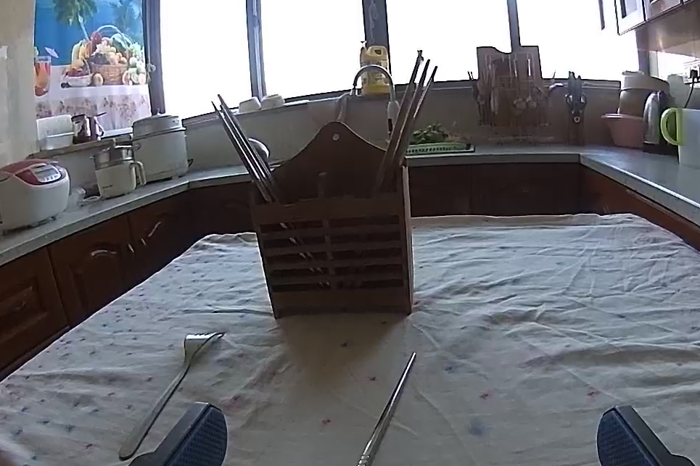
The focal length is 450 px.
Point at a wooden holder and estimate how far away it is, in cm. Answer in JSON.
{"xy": [336, 246], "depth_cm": 41.2}
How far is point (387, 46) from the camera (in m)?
1.96
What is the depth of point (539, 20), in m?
1.82
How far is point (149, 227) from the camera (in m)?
1.34
